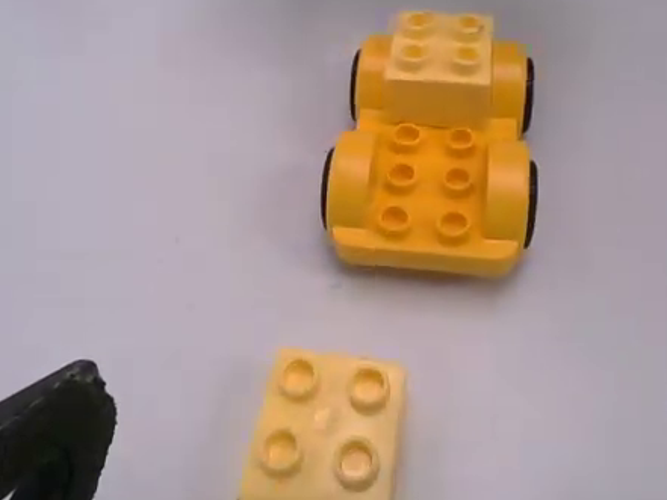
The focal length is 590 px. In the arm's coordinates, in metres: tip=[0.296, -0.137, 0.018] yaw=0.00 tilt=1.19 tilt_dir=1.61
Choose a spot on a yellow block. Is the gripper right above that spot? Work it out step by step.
Yellow block: pixel (319, 470)
Spot straight below the gripper: (417, 496)
Error right in the picture ≈ -0.019 m
Error up in the picture ≈ 0.000 m
Picture right, in the arm's axes = (cos(yaw), sin(yaw)) = (cos(0.00), sin(0.00)) = (1.000, 0.000)
Picture up, in the arm's axes = (-sin(yaw), cos(yaw)) = (0.000, 1.000)
Move = error right × picture right + error up × picture up = -0.019 × (1.000, 0.000) + 0.000 × (0.000, 1.000) = (-0.019, 0.000) m
Target = tip + move = (0.296, -0.137) + (-0.019, 0.000) = (0.277, -0.137) m
Length of the move = √((-0.019)² + 0.000²) = 0.019 m
Lined up (within 0.02 m)? 0.019 < 0.02, so yes
